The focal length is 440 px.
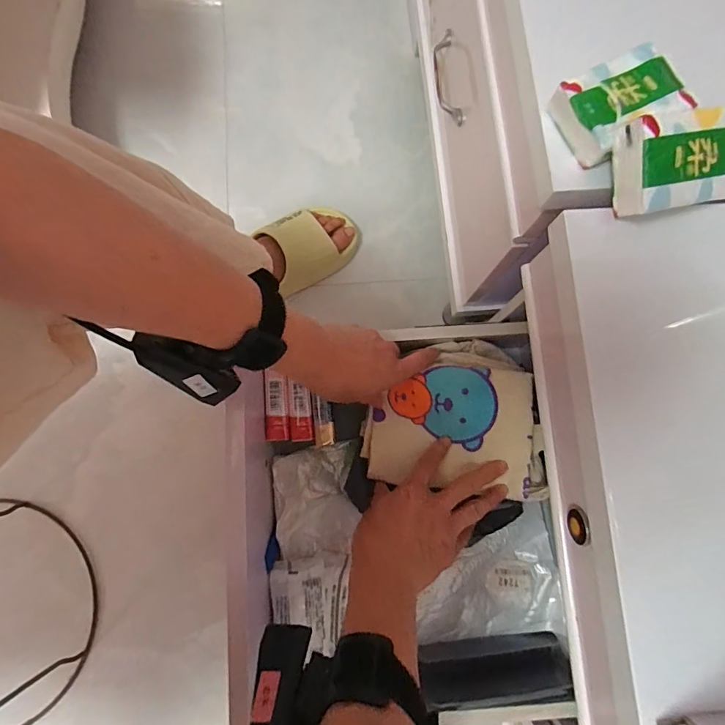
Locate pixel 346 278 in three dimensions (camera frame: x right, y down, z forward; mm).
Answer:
(-24, -128, 669)

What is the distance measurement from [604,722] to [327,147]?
0.78 meters

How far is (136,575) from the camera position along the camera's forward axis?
58.1 centimetres

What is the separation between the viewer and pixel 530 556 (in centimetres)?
44.3

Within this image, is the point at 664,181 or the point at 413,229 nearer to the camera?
the point at 664,181

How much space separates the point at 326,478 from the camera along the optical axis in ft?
1.55

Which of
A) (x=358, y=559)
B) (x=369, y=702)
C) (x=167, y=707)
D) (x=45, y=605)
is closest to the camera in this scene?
(x=369, y=702)

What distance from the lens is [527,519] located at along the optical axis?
440mm

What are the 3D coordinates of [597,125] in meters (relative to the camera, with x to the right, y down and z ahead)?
(0.145, -0.146, 0.271)

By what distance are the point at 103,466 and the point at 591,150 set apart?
0.66 meters

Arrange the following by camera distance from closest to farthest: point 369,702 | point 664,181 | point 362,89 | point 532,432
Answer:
1. point 369,702
2. point 664,181
3. point 532,432
4. point 362,89

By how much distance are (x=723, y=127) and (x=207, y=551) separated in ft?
2.16

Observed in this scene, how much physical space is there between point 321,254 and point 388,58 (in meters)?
0.40

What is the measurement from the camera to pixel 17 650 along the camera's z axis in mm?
585

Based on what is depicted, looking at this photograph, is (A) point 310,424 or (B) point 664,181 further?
(A) point 310,424

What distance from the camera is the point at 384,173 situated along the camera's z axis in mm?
711

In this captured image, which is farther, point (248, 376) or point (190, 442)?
point (190, 442)

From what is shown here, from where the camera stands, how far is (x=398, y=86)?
0.74 metres

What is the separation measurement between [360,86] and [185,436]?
63.0cm

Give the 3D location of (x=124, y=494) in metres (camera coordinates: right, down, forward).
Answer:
(-0.326, 0.182, 0.603)

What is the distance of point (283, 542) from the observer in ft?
1.44

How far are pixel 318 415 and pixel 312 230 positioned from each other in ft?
1.00

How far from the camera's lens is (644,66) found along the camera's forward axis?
0.934 ft
